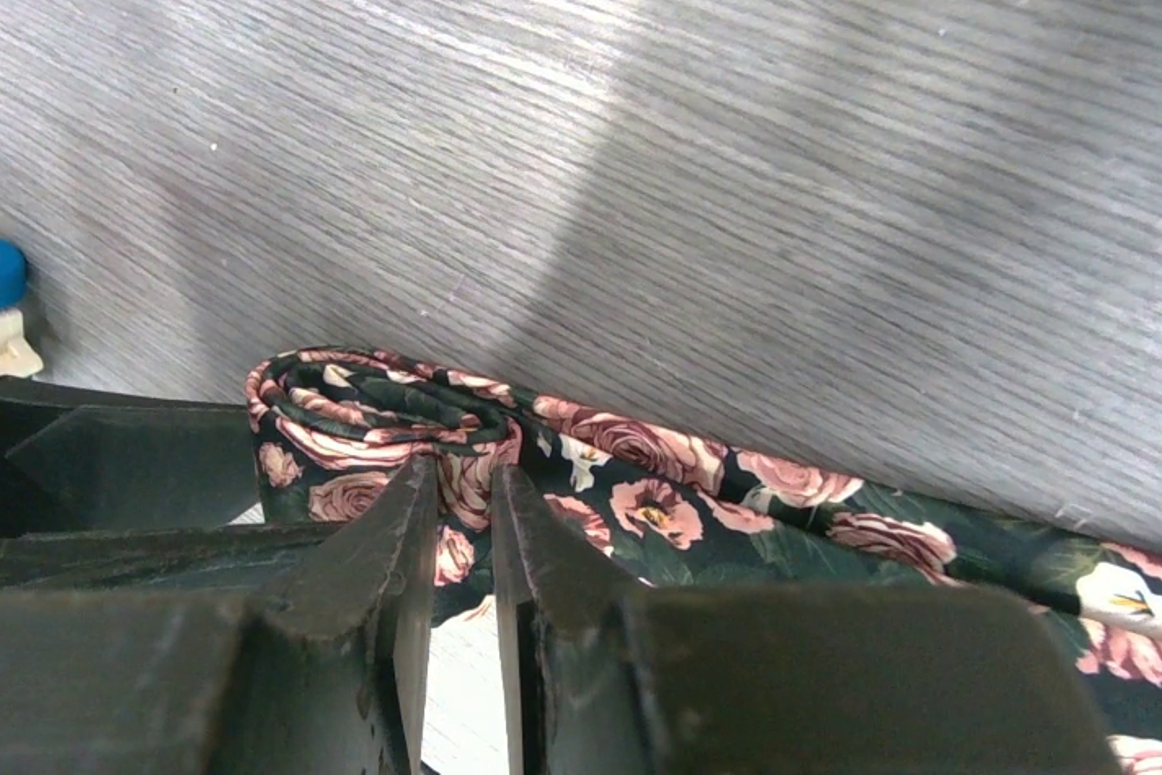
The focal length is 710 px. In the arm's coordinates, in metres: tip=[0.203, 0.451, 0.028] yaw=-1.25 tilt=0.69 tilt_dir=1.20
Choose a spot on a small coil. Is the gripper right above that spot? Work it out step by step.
Small coil: pixel (366, 400)
Spot straight below the gripper: (463, 477)
Error right in the picture ≈ -0.024 m
Error up in the picture ≈ 0.012 m
Picture right, in the arm's axes = (cos(yaw), sin(yaw)) = (cos(-1.25), sin(-1.25)) = (0.315, -0.949)
Picture up, in the arm's axes = (-sin(yaw), cos(yaw)) = (0.949, 0.315)
Move = error right · picture right + error up · picture up = -0.024 · (0.315, -0.949) + 0.012 · (0.949, 0.315) = (0.004, 0.027) m
Goal = tip + move = (0.203, 0.451) + (0.004, 0.027) = (0.207, 0.478) m
Length of the move = √(0.004² + 0.027²) = 0.027 m
Lined up (within 0.02 m)? 0.027 ≥ 0.02, so no
